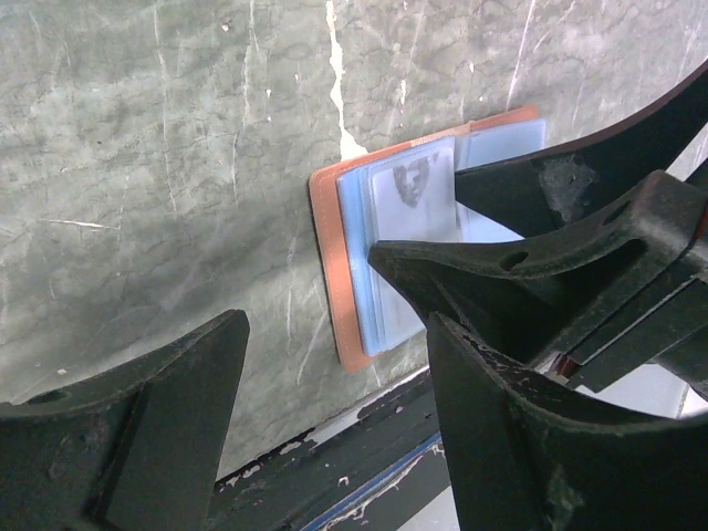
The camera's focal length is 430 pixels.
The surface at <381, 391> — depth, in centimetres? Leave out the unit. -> 24.8
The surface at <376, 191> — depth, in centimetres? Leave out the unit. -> 19.4
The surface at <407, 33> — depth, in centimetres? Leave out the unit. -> 19.0
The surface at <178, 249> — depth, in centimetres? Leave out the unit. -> 15.7
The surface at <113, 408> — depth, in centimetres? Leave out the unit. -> 7.1
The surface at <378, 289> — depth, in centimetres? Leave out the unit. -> 21.6
